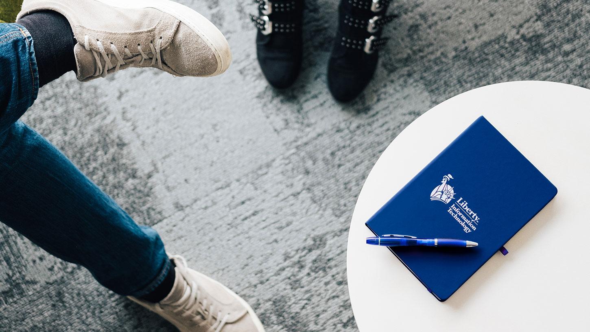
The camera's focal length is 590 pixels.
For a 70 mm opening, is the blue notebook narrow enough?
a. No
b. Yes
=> a
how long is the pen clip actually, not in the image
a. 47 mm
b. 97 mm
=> a
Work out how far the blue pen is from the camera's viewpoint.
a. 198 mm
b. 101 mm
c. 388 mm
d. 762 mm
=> d
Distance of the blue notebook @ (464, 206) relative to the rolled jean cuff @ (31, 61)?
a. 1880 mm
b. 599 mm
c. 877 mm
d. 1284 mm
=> b
